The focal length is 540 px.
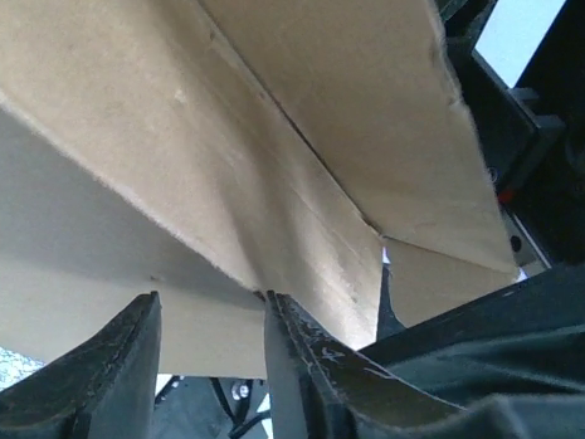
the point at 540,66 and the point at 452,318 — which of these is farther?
the point at 540,66

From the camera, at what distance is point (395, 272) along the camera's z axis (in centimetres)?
23.8

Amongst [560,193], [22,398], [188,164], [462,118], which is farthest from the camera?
[560,193]

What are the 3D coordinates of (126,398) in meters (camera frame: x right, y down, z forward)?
(-0.028, 0.030, 0.086)

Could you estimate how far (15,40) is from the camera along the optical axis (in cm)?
8.8

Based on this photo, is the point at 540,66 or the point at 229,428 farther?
the point at 229,428

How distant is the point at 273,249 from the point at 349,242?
5.6cm

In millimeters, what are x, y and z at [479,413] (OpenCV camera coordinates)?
(12, 12, 36)

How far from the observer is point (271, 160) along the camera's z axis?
0.518ft

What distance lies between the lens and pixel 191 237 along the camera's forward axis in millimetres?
123

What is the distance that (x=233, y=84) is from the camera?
5.69 inches

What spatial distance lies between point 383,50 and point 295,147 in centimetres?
4.3

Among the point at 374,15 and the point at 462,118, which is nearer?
the point at 374,15

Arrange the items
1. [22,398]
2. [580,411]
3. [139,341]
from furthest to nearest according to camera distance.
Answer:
[139,341] > [22,398] > [580,411]

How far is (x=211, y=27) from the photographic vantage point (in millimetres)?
137

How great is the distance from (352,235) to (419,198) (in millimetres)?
28

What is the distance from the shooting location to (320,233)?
183 mm

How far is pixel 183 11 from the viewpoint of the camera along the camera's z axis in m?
0.13

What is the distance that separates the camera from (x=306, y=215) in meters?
0.17

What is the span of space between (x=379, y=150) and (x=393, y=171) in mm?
13

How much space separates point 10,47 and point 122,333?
2.20 inches

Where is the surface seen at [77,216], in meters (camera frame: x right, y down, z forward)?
(-0.050, -0.001, 0.120)

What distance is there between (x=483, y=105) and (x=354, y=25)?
85 millimetres
